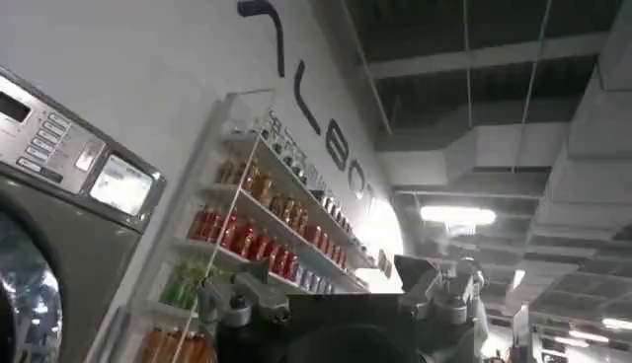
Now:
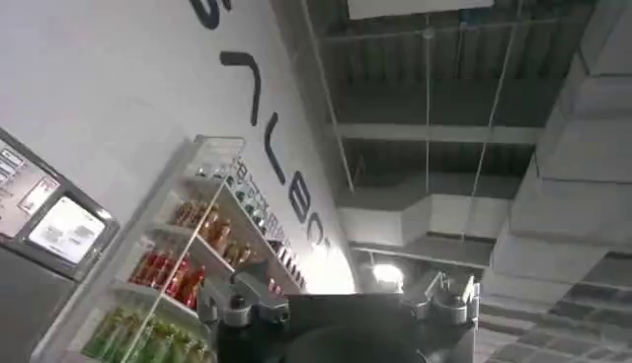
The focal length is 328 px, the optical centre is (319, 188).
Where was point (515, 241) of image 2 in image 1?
[574, 166]
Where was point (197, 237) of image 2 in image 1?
[241, 191]
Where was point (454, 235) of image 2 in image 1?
[504, 167]
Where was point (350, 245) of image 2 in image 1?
[393, 189]
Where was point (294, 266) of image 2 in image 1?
[339, 213]
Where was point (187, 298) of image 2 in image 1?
[241, 249]
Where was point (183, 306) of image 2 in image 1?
[238, 256]
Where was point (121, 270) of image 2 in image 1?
[179, 230]
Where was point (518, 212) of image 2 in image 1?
[577, 134]
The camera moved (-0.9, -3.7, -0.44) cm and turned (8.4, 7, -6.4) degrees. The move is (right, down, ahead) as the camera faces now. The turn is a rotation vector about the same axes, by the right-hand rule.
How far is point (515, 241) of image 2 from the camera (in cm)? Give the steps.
Same point in image 1: (574, 166)
Lens distortion: small
With the camera's turn undone = (574, 166) rotated by (-8.4, -7, 6.4) degrees = (515, 238)
Parallax in y = 238 - 241 = -3 px, too small to triangulate
Depth by eye ≈ 440.6 cm
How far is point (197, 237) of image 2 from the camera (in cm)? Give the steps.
Same point in image 1: (241, 191)
Lens distortion: small
With the camera's turn undone = (241, 191) rotated by (-8.4, -7, 6.4) degrees = (194, 229)
Parallax in y = 229 - 237 = -8 px, too small to triangulate
Depth by eye ≈ 161.3 cm
